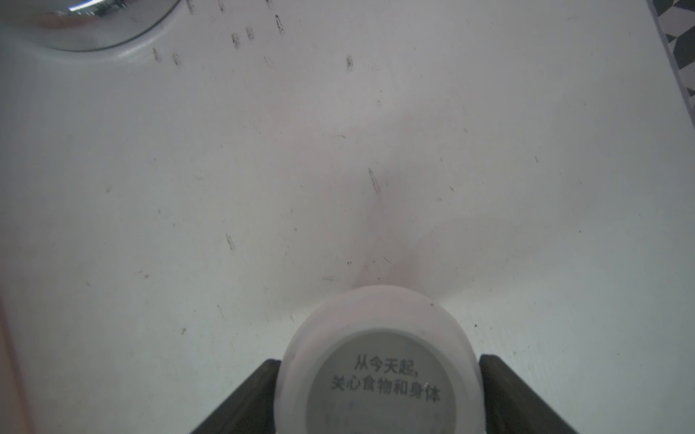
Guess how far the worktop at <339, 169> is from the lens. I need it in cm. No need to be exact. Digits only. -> 16
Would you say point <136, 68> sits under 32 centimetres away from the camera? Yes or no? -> Yes
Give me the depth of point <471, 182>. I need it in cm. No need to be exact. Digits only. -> 16
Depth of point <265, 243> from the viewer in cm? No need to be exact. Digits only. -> 15
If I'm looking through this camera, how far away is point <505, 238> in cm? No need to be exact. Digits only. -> 16
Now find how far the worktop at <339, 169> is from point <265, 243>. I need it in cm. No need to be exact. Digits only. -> 6
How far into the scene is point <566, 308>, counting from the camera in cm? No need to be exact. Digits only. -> 16
